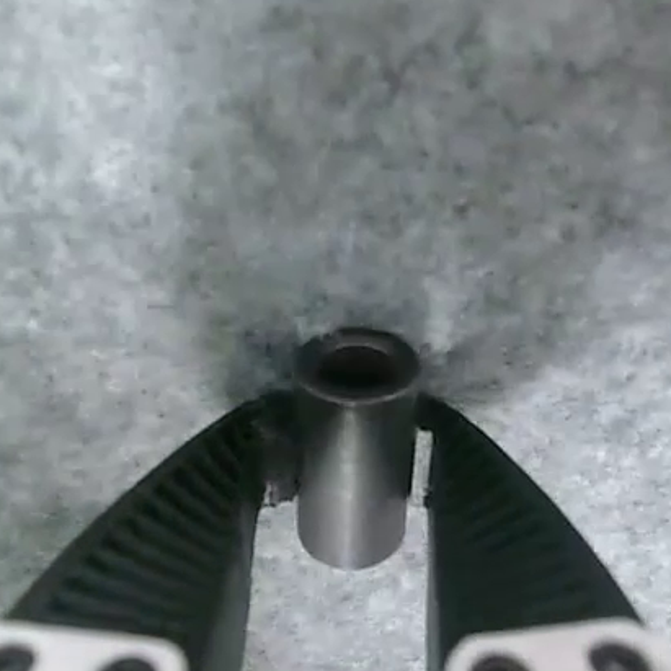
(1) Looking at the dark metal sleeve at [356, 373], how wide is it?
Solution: about 1.8 cm
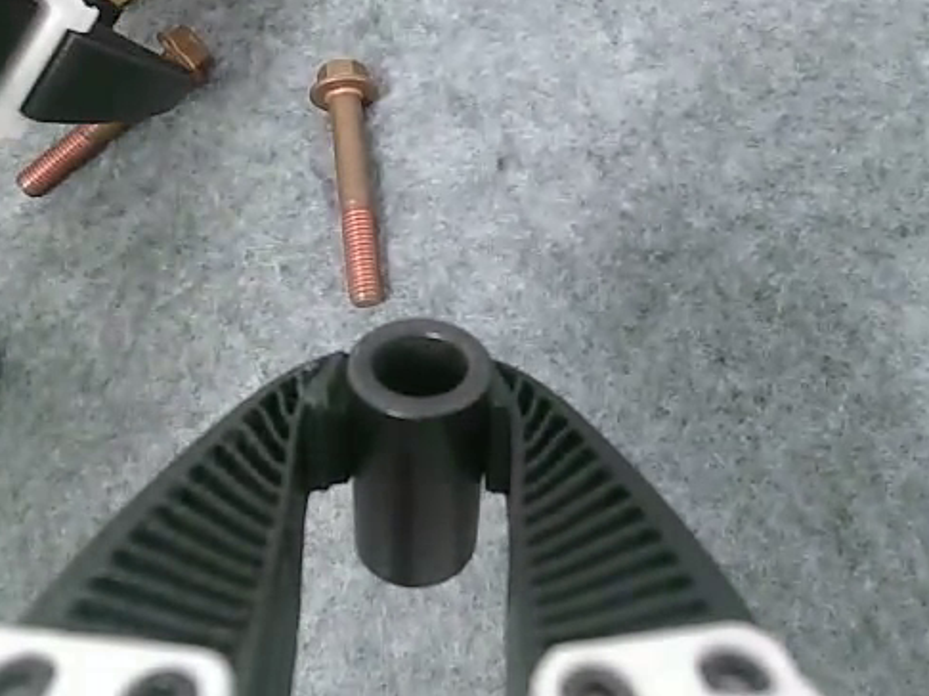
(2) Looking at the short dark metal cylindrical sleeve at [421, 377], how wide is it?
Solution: about 1.8 cm
